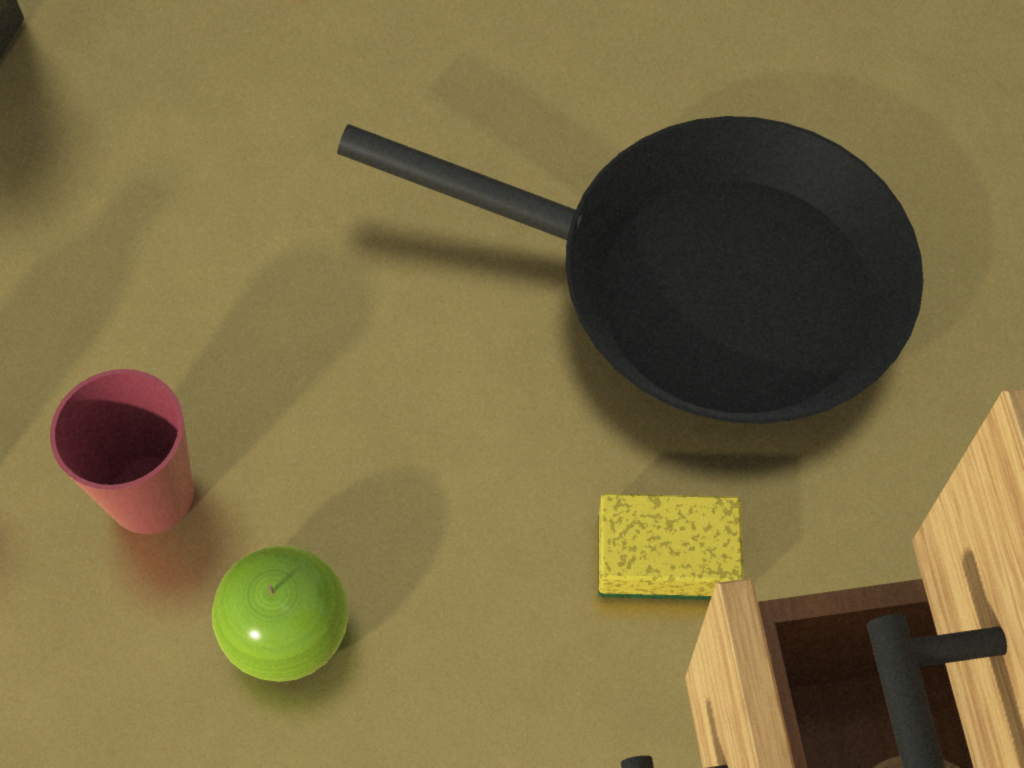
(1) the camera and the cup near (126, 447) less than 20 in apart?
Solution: no
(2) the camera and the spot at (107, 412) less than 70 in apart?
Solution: yes
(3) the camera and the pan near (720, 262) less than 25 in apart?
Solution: no
